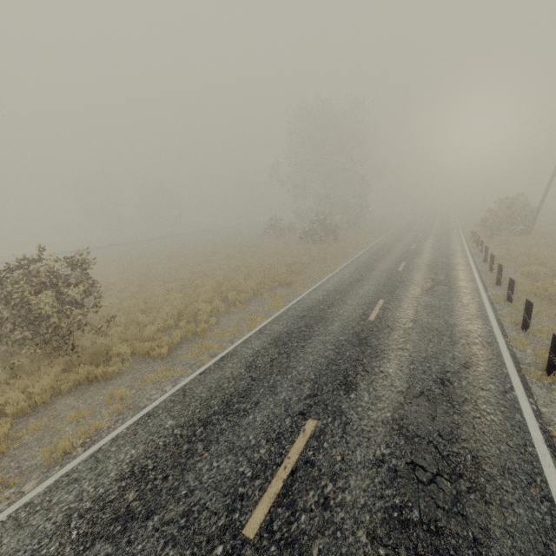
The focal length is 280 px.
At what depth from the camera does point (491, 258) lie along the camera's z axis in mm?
14914

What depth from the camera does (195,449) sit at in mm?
5066

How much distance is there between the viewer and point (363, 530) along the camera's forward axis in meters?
3.62

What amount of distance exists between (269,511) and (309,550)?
70 cm

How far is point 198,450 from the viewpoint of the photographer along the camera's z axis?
504 centimetres

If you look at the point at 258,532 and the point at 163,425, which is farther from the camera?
the point at 163,425

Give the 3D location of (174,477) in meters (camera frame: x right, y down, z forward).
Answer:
(-1.70, 3.27, 4.56)

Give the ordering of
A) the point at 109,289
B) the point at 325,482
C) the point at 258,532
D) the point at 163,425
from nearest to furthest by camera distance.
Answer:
the point at 258,532 → the point at 325,482 → the point at 163,425 → the point at 109,289

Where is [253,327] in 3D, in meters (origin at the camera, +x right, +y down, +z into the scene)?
(-0.92, 1.83, 10.34)

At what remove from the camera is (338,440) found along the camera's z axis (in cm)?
500

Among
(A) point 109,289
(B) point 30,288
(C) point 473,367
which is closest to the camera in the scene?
(C) point 473,367

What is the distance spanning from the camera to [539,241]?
66.3 feet

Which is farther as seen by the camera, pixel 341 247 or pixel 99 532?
pixel 341 247

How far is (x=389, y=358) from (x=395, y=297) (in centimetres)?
497

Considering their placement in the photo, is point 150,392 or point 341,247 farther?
point 341,247

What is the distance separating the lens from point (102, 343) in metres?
10.1

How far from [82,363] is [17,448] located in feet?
10.3

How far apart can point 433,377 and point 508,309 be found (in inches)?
249

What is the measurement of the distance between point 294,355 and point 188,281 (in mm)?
11638

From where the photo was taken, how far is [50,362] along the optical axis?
855 cm

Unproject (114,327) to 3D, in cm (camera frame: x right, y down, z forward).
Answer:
(-690, 207, 1172)
